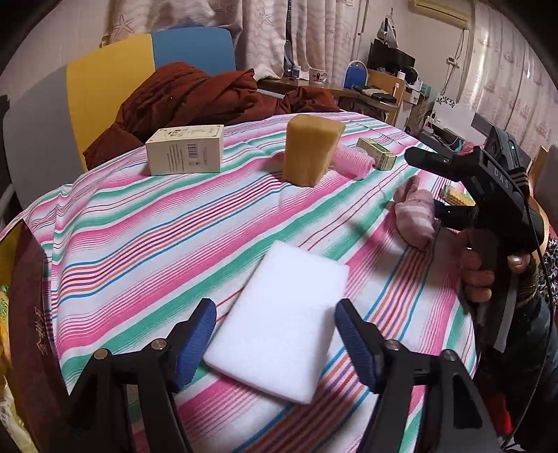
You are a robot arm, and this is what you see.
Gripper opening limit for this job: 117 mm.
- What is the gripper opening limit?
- 117 mm
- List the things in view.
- In view are a striped bed, a brown blanket, a white block-like item, a cream box, a tan block-like item, small pink and green items, a crumpled pinkish item, black gripper devices, a person's hand, curtains, a desk and an air conditioner.
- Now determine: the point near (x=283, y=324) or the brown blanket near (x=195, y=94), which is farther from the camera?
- The brown blanket.
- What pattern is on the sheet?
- It has stripes in pink, green, blue and other colours on a pale background.
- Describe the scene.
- A bed with a striped sheet has several objects spread over it, including a white block-like item close to a pair of dark gripper jaws. A brown blanket is bunched up at the far side, and a person's hand holds a black gripper device on the right. Behind the bed are curtains, a cluttered desk and a wall-mounted air conditioner.
